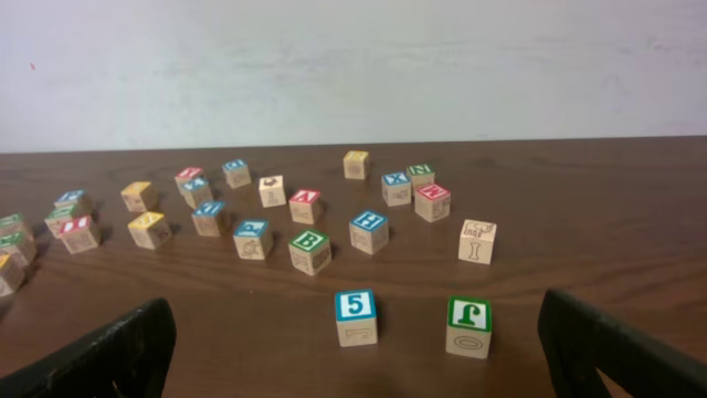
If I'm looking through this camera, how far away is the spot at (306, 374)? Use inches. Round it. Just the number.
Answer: 10
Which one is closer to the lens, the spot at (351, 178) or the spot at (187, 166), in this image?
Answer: spot at (351, 178)
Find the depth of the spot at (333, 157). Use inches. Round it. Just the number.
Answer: 23
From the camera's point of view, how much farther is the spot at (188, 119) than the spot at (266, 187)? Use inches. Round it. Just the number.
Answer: 8
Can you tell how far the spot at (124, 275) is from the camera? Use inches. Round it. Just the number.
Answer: 15
